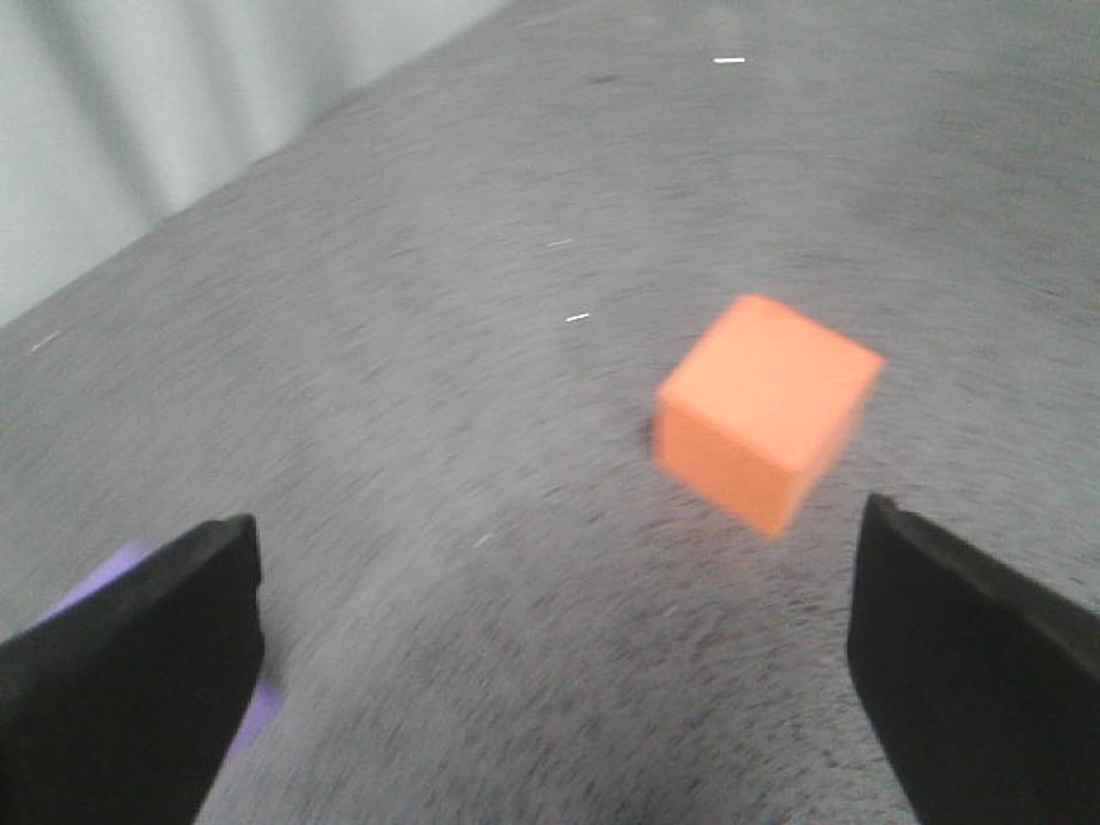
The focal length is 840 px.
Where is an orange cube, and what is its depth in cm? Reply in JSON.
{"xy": [758, 411], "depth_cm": 30.2}
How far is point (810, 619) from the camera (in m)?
0.330
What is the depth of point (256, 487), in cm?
37.2
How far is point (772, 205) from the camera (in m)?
0.456
